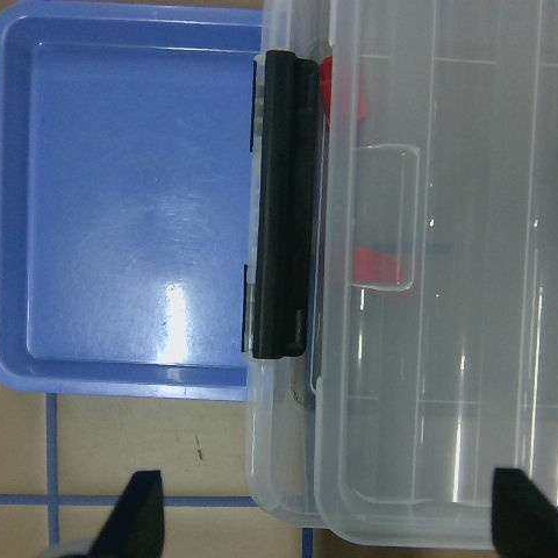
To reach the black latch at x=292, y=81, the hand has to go left.
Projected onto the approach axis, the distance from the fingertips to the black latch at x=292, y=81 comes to 17.1 cm.
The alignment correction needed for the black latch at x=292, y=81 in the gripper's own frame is 1.0 cm left and 15.7 cm up.
